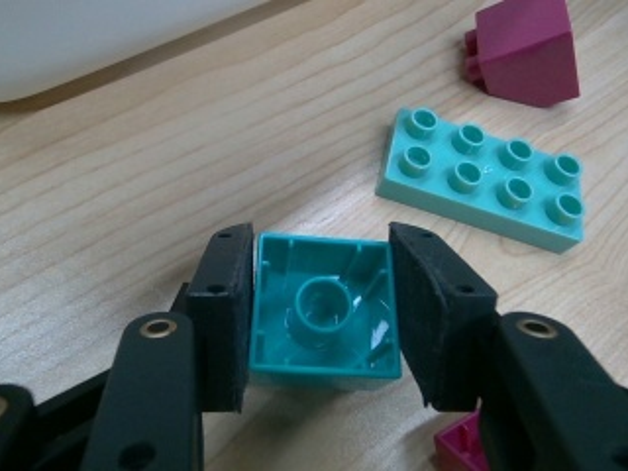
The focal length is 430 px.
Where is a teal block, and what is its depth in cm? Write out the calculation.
Location: (475, 177)
Edge pixels: (388, 147), (583, 209)
Size in pixels = √((583 - 388)² + (209 - 147)²) = 205 px
Real size ≈ 6.2 cm
Distance = focal length × real size / size in pixels = 430 × 6.2 / 205 = 13.0 cm
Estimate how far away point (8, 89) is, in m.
0.121
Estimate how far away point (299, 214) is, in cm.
13.0
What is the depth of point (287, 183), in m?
0.135
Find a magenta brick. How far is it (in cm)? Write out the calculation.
Location: (519, 65)
Edge pixels: (468, 53), (574, 53)
Size in pixels = 574 - 468 = 106 px
Real size ≈ 3.9 cm
Distance = focal length × real size / size in pixels = 430 × 3.9 / 106 = 15.8 cm
